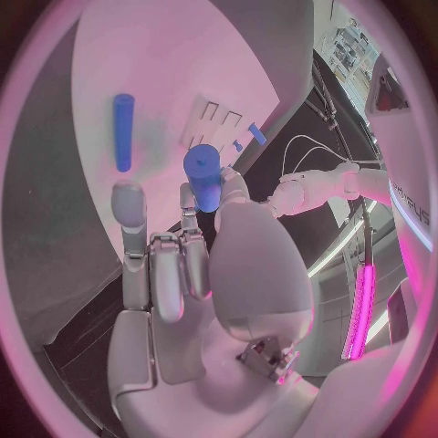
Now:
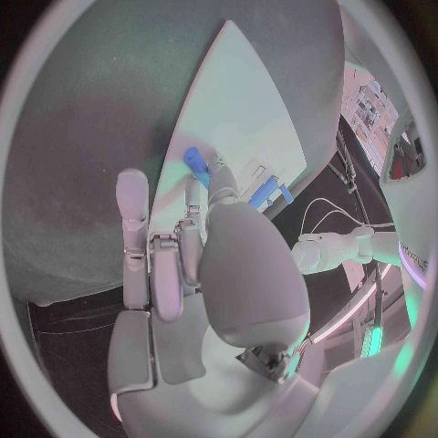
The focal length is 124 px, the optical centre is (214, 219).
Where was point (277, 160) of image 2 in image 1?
[238, 97]
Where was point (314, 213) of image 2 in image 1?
[294, 151]
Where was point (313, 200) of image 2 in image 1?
[293, 137]
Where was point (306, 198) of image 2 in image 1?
[284, 137]
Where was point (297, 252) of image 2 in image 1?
[280, 194]
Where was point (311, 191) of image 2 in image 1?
[290, 129]
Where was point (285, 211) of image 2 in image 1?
[263, 155]
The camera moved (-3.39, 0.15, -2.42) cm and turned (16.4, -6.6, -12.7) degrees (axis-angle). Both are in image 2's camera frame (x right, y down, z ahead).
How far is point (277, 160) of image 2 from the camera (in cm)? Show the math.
In image 1: (238, 97)
Lens distortion: too large to triangulate
Depth by eye ≈ 18.3 cm
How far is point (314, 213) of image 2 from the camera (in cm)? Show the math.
In image 1: (294, 151)
Lens distortion: too large to triangulate
Depth by eye ≈ 62.7 cm
